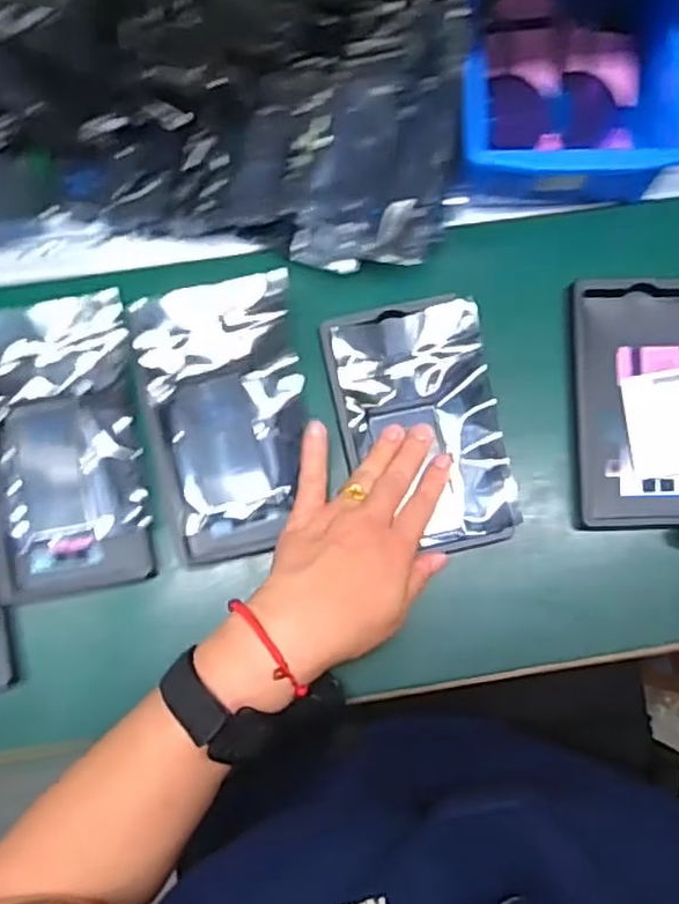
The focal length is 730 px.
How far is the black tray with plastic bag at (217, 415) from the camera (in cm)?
45.7
